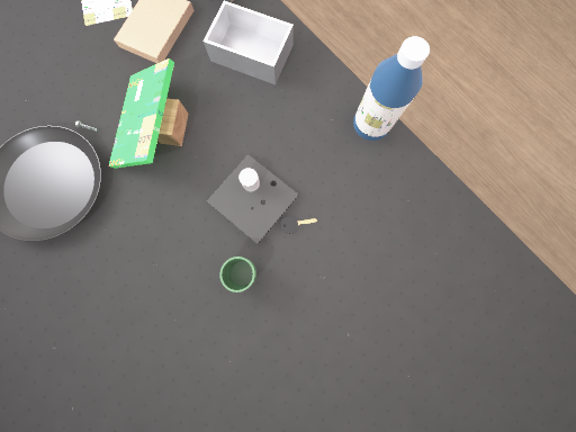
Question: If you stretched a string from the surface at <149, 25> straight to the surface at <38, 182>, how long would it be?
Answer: 12 in

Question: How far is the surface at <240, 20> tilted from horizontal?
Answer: 89°

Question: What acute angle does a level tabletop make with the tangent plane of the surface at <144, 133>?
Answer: 32°

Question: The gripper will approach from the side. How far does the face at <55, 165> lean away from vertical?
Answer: 90°

